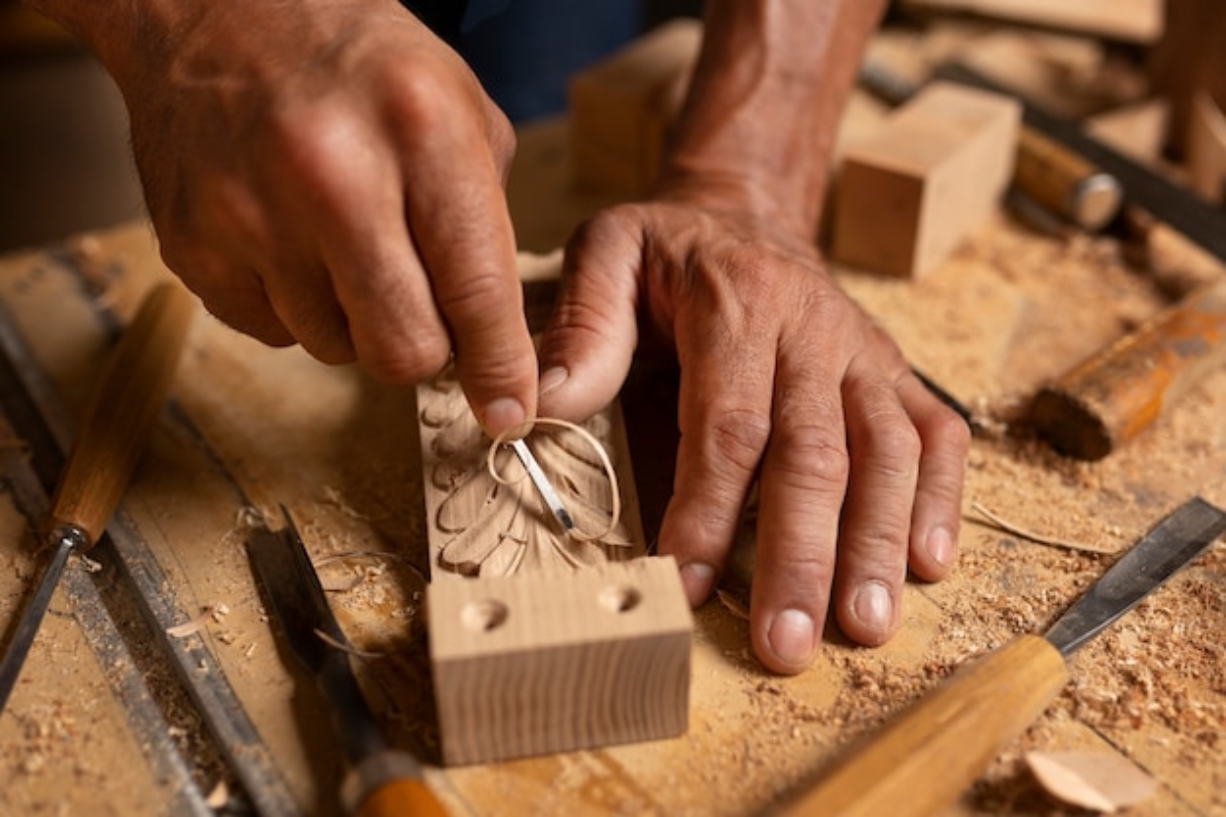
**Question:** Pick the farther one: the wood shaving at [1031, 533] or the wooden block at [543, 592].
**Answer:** When the wood shaving at [1031, 533] and the wooden block at [543, 592] are compared by camera distance, the farther is the wood shaving.

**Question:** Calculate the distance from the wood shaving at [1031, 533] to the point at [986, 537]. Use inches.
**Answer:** The Euclidean distance from the wood shaving at [1031, 533] to the point at [986, 537] measures 0.5 in.

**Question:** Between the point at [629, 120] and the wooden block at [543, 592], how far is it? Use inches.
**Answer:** The estimated distance from the point at [629, 120] to the wooden block at [543, 592] is 12.2 in.

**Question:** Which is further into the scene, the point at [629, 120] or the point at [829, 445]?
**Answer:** Looking at the point at [629, 120] and the point at [829, 445], the one further back is the point at [629, 120].

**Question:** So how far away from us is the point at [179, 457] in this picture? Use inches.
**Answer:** Seen from the camera, the point at [179, 457] lies at a depth of 21.7 in.

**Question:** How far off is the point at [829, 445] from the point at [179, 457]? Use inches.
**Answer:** The actual distance between the point at [179, 457] and the point at [829, 445] is close to 8.0 in.

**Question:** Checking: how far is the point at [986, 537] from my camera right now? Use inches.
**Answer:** From the lens, the point at [986, 537] is about 20.5 in away.

